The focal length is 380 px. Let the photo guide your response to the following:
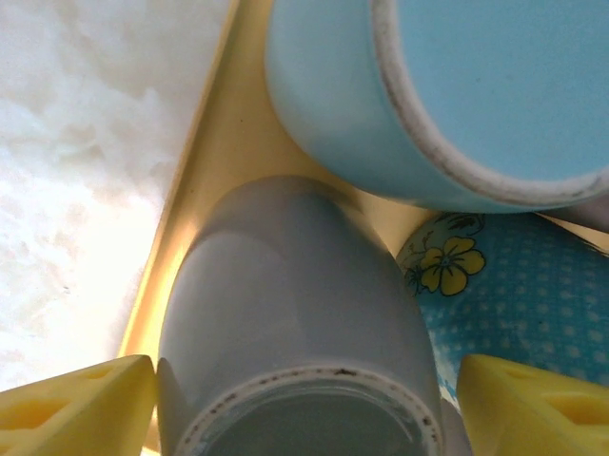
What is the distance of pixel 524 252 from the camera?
4.50 inches

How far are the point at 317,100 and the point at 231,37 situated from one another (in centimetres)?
7.9

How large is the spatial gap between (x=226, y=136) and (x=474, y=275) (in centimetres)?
10.3

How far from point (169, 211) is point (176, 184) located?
1.1 centimetres

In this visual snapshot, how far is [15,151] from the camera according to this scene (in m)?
0.143

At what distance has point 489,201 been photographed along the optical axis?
56mm

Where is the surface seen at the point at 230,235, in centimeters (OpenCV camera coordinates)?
(-1.9, 0.1, 9.8)

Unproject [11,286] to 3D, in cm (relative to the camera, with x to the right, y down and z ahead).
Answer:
(-12.6, 2.3, 15.9)

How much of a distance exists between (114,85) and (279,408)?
5.23 inches

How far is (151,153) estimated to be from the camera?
14.8cm

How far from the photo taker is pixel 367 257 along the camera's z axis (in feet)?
0.292

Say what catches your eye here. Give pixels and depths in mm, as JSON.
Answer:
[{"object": "upside-down grey mug", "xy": [285, 313], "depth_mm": 71}]

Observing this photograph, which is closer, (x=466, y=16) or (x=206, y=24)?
(x=466, y=16)

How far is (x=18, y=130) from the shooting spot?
0.141 m

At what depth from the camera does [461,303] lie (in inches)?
4.64

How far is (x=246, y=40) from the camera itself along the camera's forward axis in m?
0.136

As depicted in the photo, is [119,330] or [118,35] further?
[119,330]

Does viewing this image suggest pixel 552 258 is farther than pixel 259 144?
No
